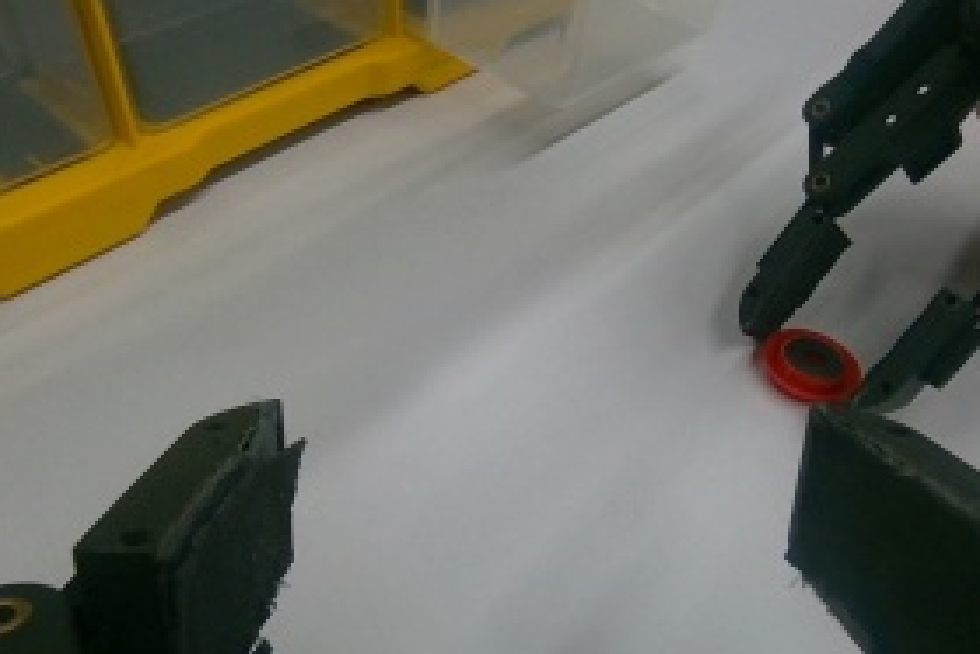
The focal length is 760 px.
Assuming grippers parked at each side edge of the image and the closer one picks things up, will the right gripper pick up the yellow organizer at (x=82, y=75)?

No.

If x were measured leftward from the right edge, which of the red disc at (x=813, y=372) and the image centre would have the higher x, the centre or the object?

The centre.

